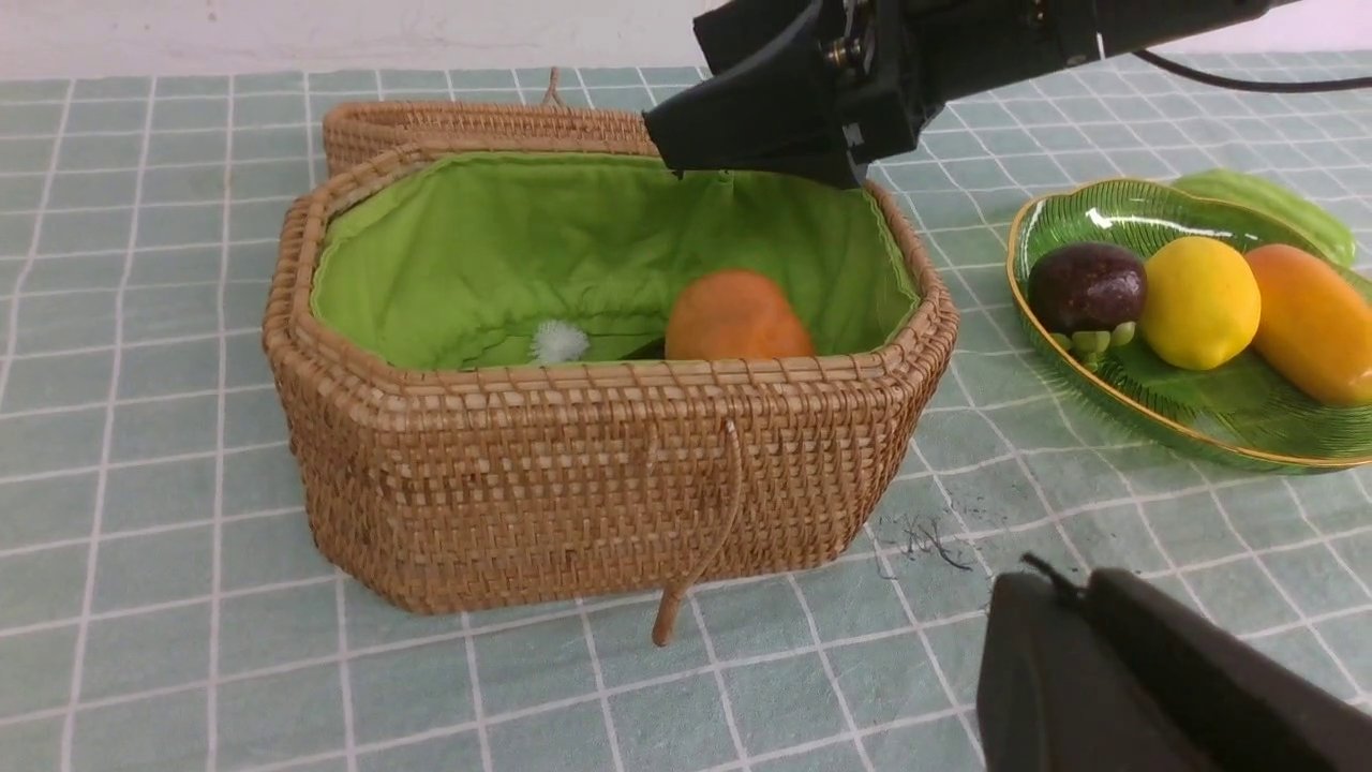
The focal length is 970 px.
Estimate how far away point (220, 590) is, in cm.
40.3
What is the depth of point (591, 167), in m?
0.43
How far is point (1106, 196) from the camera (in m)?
0.63
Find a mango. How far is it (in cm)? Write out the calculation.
Position in the image: (1312, 341)
Endpoints: (1308, 253), (1308, 395)
Apparent size = 395 - 253 = 142 px
Real size ≈ 8.3 cm
Distance from the camera = focal length × real size / apparent size = 970 × 8.3 / 142 = 56.7 cm
